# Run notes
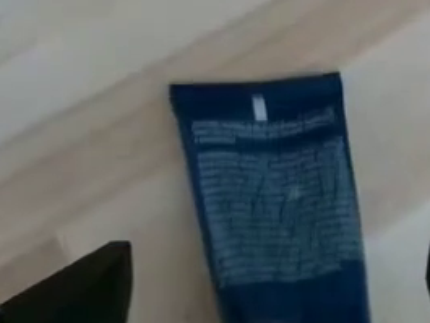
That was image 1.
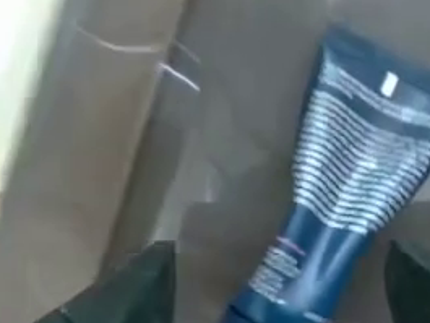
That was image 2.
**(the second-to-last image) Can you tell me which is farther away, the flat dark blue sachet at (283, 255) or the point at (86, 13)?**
point at (86, 13)

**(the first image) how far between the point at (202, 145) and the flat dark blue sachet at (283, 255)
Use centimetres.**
3.2

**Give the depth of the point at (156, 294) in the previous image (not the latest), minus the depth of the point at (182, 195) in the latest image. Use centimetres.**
-4.4

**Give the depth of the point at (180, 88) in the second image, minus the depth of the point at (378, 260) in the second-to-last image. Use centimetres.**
3.8

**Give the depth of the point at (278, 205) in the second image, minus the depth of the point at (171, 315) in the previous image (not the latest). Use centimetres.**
3.5

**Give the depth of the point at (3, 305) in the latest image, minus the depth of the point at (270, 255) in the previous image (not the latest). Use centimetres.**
6.8

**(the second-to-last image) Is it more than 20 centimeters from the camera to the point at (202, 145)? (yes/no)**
No

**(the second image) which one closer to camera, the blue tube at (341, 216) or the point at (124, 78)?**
blue tube at (341, 216)

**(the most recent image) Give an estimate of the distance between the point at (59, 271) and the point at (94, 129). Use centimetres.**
5.0

